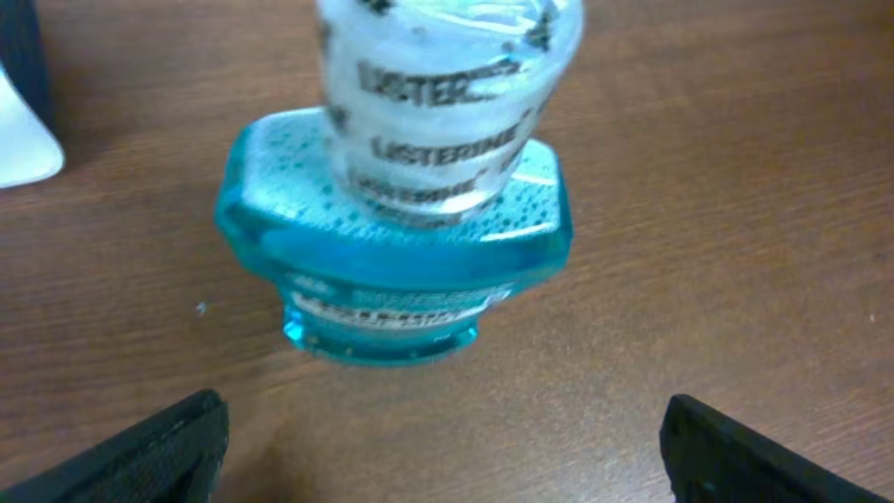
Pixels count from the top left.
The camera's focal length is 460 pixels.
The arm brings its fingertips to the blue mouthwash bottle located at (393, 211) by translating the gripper 0.8 cm left, 4.5 cm up and 0.1 cm forward.
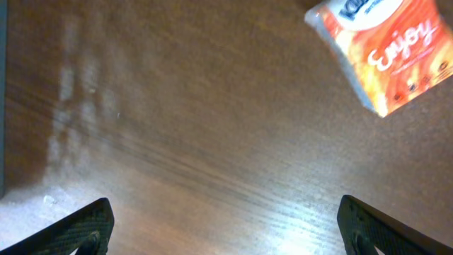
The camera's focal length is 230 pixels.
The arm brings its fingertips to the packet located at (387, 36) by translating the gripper 8.2 cm right, 6.3 cm up and 5.4 cm forward.
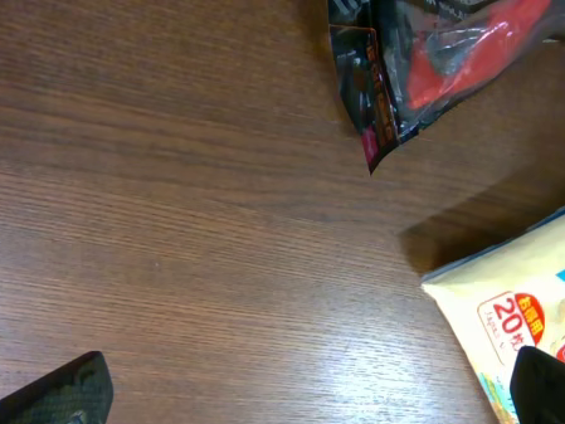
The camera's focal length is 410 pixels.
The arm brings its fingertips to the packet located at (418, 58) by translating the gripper 4.3 cm right, 6.1 cm up and 11.0 cm forward.
